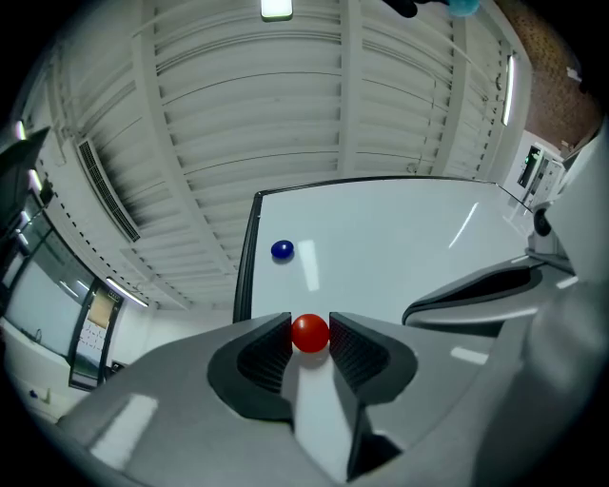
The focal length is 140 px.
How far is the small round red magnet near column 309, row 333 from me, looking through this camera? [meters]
Close to 0.096 m.
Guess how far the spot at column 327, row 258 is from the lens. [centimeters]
15.6 cm from the camera.
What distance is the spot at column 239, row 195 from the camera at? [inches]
Somewhere near 56.0 in.
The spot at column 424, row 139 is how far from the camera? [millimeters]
Depth: 1240 mm.
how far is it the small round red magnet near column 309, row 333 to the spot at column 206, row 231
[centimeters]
They're about 190.0 cm apart.
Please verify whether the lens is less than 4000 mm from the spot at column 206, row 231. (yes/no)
yes
